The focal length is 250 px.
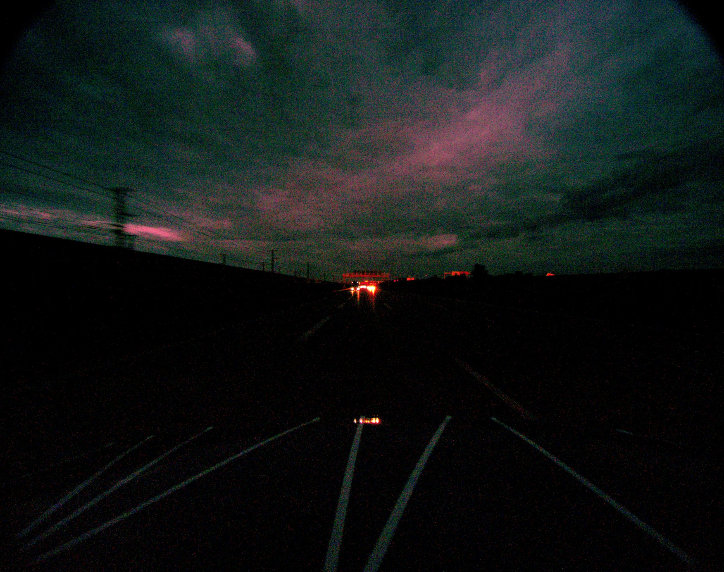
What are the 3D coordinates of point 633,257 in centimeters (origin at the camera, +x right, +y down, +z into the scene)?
(3633, -420, 3413)

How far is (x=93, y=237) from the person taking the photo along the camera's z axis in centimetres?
3150

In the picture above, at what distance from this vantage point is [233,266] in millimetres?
41724

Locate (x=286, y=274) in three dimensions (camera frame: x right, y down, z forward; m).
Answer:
(-21.10, -3.78, 70.02)

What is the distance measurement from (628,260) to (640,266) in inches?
58.5

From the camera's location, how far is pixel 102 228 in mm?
31453

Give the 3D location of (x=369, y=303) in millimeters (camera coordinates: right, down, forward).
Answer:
(591, 1383, 24741)

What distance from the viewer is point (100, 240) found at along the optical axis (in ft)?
104

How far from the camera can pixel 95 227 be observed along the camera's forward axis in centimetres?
2901

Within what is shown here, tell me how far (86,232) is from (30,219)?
4.80 meters

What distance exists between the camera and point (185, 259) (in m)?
30.3

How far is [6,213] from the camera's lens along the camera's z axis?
74.3ft

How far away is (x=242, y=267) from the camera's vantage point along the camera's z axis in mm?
44388

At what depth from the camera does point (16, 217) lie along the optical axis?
25825 millimetres
